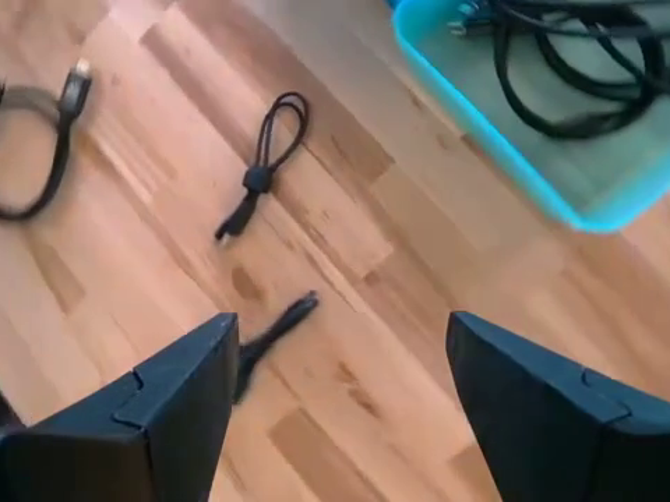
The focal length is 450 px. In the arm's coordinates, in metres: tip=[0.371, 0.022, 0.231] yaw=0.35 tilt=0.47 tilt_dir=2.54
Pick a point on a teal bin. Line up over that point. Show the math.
Teal bin: at (595, 180)
Where the gripper would land: (412, 280)
Offset right in the picture ≈ 0.125 m
Offset up in the picture ≈ 0.071 m
Picture right, in the arm's axes = (cos(yaw), sin(yaw)) = (cos(0.35), sin(0.35)) = (0.939, 0.343)
Picture up, in the arm's axes = (-sin(yaw), cos(yaw)) = (-0.343, 0.939)
Move = offset right · picture right + offset up · picture up = 0.125 · (0.939, 0.343) + 0.071 · (-0.343, 0.939) = (0.093, 0.110) m
Target = tip + move = (0.371, 0.022) + (0.093, 0.110) = (0.464, 0.132) m
Distance to move = √(0.093² + 0.110²) = 0.144 m
Already lined up (within 0.02 m)? 0.144 ≥ 0.02, so no
